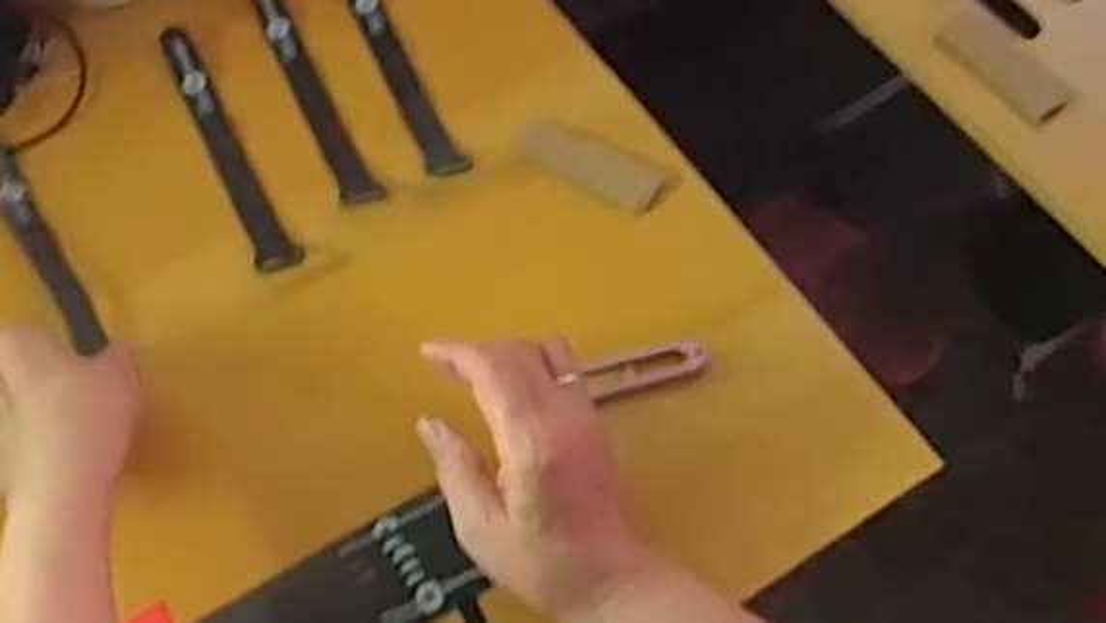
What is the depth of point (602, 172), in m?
0.619
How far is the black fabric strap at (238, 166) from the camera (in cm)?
64.1
